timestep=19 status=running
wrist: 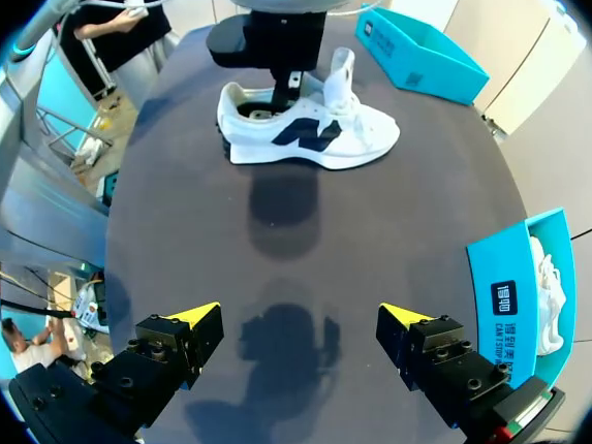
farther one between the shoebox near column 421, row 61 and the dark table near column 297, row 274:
shoebox
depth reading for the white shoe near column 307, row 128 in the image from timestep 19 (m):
0.274
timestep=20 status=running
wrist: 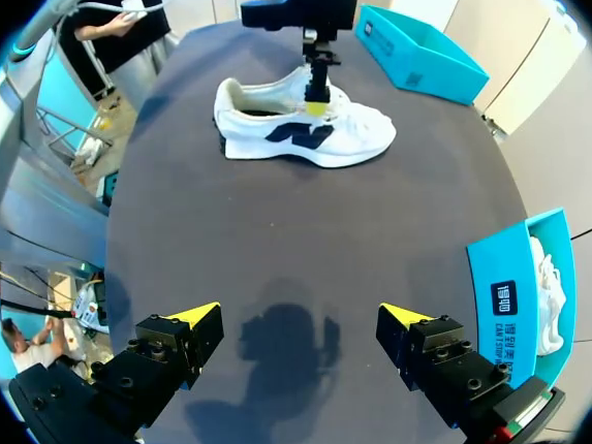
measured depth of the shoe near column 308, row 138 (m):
0.290
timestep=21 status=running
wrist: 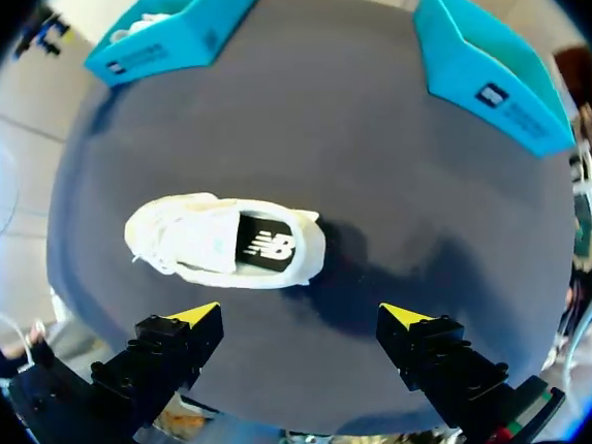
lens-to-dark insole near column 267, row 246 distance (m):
0.244
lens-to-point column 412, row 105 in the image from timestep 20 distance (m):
0.412
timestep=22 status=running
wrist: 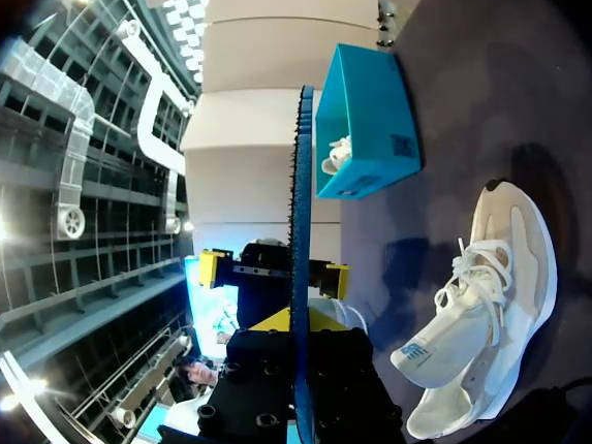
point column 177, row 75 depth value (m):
4.312
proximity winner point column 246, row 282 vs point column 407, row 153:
point column 246, row 282
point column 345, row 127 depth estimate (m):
0.718
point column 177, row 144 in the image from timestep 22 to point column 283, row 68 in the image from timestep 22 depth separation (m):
4.076
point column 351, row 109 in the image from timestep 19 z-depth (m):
0.263
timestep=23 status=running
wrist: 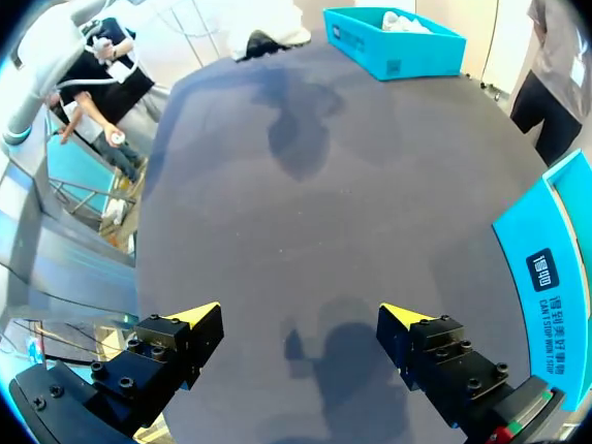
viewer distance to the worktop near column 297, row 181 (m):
0.348
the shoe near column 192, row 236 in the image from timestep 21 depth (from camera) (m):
0.194
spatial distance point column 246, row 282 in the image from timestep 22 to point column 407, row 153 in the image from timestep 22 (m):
0.337
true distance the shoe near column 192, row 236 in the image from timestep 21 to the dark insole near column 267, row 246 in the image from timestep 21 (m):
0.085
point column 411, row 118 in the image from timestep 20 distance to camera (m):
0.396
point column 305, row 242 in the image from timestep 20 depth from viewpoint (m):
0.299
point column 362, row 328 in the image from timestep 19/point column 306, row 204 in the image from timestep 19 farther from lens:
point column 306, row 204 in the image from timestep 19
